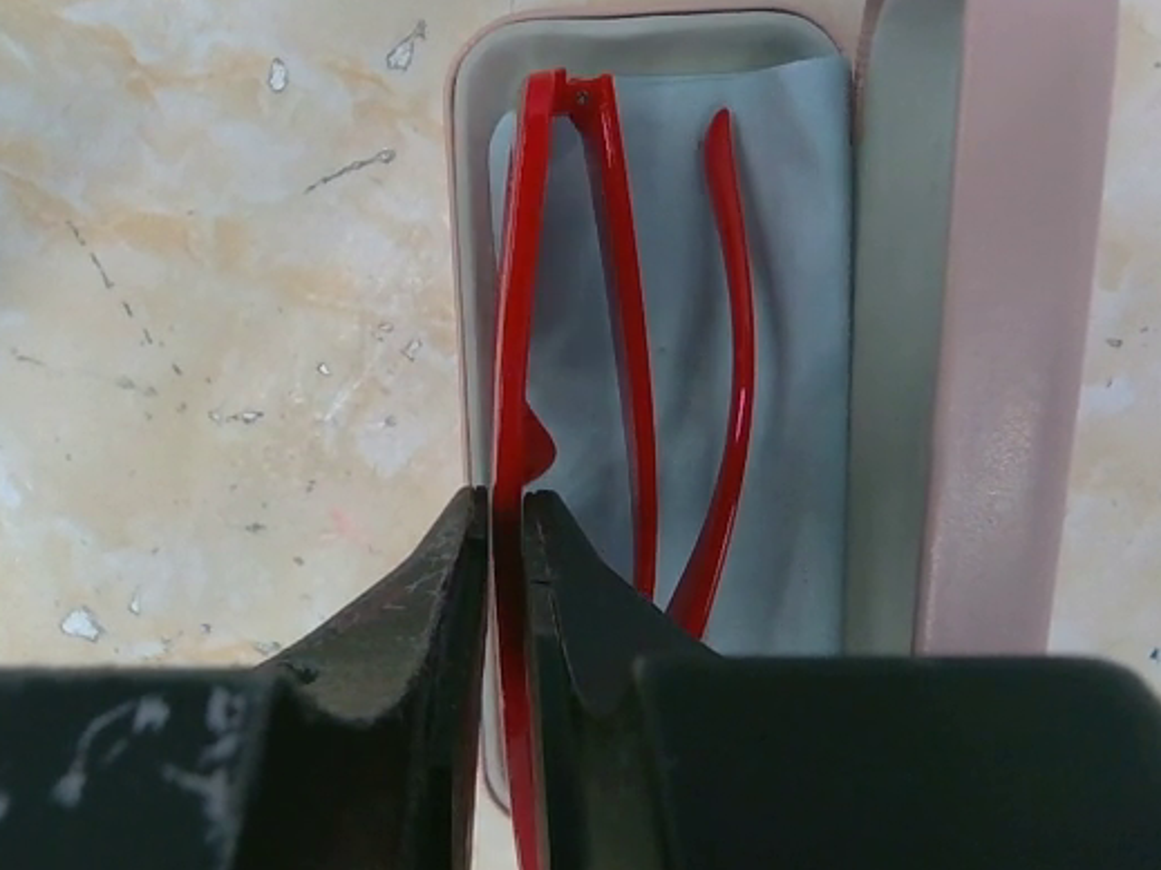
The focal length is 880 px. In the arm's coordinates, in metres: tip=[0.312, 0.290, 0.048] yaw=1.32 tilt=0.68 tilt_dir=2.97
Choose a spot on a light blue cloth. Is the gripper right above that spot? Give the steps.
Light blue cloth: at (781, 591)
Going straight down, the gripper lands at: (520, 448)
Gap right in the image: about 0.053 m
Gap up in the image: about -0.026 m
Image right, in the arm's axes = (cos(yaw), sin(yaw)) = (cos(1.32), sin(1.32)) = (0.248, 0.969)
Image up, in the arm's axes = (-sin(yaw), cos(yaw)) = (-0.969, 0.248)
Move = gap right * image right + gap up * image up = 0.053 * (0.248, 0.969) + (-0.026) * (-0.969, 0.248) = (0.038, 0.045) m
Target = tip + move = (0.312, 0.290) + (0.038, 0.045) = (0.350, 0.335) m
Length of the move = sqrt(0.038^2 + 0.045^2) = 0.059 m
Lined up (within 0.02 m)? 0.059 >= 0.02, so no
